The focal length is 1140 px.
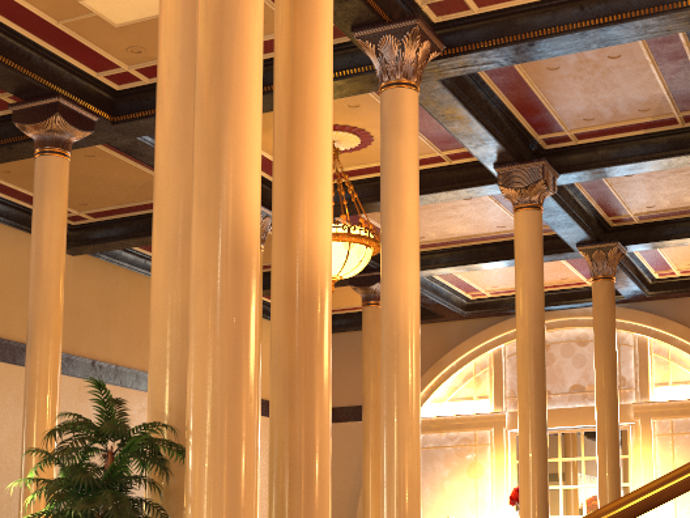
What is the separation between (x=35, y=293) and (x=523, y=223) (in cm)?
581

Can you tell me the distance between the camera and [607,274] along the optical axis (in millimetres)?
17512

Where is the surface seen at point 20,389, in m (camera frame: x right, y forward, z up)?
(-4.69, 16.69, -1.92)

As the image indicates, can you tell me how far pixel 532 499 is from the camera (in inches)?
514

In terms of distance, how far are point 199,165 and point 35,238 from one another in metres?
6.49

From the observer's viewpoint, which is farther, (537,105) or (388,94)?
(537,105)

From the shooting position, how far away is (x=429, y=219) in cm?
1736

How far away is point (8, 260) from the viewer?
16828mm

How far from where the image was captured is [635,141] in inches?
552

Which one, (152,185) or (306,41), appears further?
(152,185)

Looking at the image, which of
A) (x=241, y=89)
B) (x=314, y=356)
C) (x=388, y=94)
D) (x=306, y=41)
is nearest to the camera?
(x=241, y=89)

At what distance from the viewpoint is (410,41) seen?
34.1 feet

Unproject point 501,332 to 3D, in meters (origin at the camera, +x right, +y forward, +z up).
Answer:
(3.20, 22.76, -1.50)

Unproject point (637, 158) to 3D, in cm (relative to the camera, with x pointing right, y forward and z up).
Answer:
(359, 1403, 121)

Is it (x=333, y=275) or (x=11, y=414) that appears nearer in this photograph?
(x=333, y=275)

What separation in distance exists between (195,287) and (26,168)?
1005cm

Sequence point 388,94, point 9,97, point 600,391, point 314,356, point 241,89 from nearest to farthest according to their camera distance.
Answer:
1. point 241,89
2. point 314,356
3. point 388,94
4. point 9,97
5. point 600,391

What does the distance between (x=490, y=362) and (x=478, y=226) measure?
5797 mm

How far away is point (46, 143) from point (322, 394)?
22.3ft

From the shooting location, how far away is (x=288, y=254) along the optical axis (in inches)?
254

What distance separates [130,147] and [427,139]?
11.7 ft

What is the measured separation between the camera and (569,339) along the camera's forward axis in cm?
2231

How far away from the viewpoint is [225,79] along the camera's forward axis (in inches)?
233
